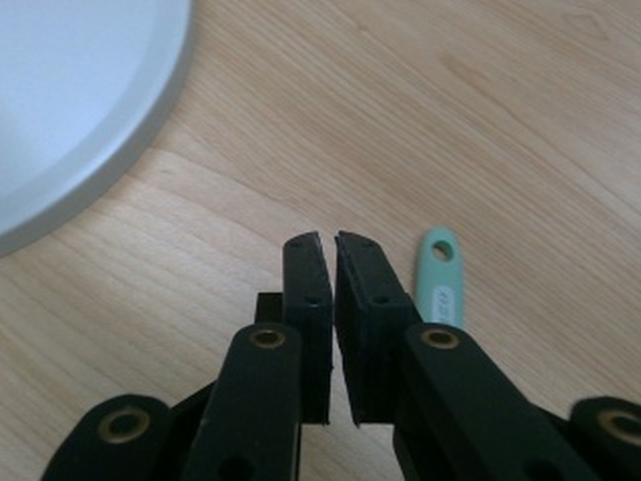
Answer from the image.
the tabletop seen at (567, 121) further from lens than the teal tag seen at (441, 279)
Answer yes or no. yes
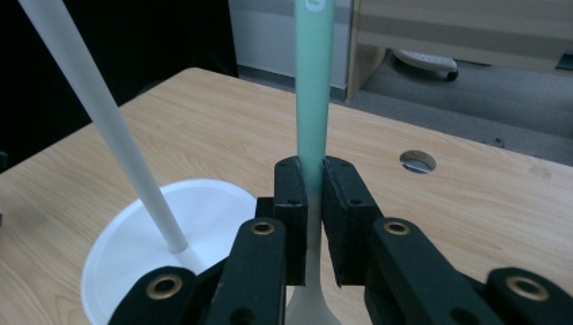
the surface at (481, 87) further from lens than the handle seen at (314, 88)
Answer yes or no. yes
